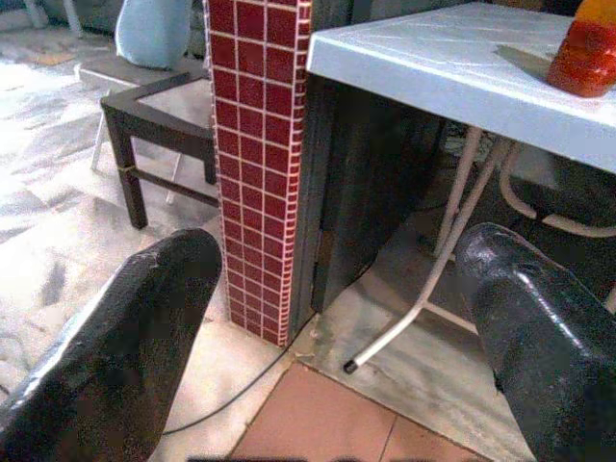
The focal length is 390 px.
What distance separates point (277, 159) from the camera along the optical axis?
610mm

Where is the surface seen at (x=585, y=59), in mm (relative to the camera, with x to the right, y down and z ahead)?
(261, -163, 375)

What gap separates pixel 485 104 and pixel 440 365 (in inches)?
29.10

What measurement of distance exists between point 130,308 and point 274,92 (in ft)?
1.722

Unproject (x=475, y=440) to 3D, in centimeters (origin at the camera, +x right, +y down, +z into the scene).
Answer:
(34.6, 44.8, 83.0)

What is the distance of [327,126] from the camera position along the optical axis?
0.639 metres

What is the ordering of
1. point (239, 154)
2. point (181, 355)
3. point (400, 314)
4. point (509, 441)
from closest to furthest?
point (181, 355), point (239, 154), point (509, 441), point (400, 314)

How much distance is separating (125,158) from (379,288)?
30.65 inches

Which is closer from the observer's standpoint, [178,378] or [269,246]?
[178,378]

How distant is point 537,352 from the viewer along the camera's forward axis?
6.7 centimetres

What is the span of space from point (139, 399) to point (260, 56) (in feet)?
1.749

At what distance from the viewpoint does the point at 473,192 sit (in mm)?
824

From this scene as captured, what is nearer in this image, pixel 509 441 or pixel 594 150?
pixel 594 150

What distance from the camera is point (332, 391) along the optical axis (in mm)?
883

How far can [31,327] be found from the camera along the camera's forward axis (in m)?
0.904

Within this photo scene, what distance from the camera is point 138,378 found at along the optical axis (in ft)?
0.205

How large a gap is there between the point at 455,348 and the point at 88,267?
991mm

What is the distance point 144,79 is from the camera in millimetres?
1175

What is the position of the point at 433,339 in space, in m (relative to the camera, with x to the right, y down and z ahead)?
(0.309, 0.282, 1.006)

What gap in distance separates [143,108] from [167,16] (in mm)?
405

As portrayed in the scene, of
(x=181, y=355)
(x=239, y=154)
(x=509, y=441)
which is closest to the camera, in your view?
(x=181, y=355)

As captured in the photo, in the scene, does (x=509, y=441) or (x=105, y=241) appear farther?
(x=105, y=241)

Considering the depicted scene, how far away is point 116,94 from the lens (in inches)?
39.51
